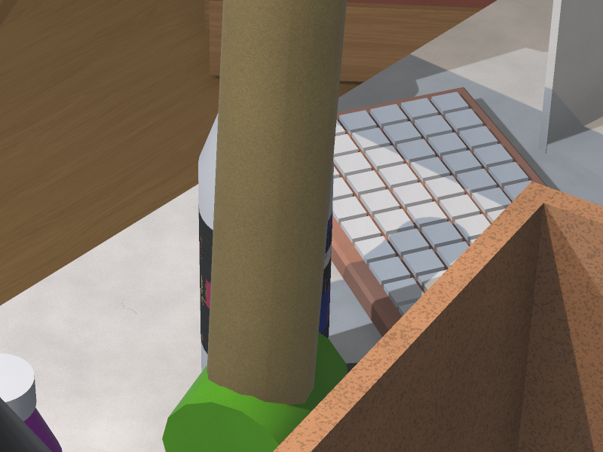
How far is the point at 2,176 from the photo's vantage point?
2.29m

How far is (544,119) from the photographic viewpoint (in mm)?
1164

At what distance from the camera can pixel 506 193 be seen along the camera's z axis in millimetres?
1117

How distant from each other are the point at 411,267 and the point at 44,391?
0.20 meters

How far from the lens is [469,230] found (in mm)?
1085

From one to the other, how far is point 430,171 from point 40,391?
0.26m

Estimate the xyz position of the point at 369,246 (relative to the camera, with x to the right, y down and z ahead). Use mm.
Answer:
(35, 11, 1072)

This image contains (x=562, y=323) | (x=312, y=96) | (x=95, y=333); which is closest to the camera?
(x=312, y=96)

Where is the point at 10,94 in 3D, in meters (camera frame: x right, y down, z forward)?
(-0.339, -0.153, 2.422)

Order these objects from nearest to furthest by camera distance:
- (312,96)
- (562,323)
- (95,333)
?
(312,96), (562,323), (95,333)

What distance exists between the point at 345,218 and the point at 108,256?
4.97 inches

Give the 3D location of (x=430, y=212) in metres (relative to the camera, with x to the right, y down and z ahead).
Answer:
(0.068, -0.007, 1.098)

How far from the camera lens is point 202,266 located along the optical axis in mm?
939

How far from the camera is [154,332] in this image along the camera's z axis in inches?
40.92

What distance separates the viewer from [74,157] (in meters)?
2.32

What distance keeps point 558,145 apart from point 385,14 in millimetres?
1222

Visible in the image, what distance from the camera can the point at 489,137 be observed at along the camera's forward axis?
115.6 cm

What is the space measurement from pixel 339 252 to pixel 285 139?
34.6 cm

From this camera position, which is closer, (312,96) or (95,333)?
(312,96)

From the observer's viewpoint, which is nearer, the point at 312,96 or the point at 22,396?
the point at 312,96

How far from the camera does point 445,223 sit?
1.09 m

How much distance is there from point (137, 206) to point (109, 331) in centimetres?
121.1
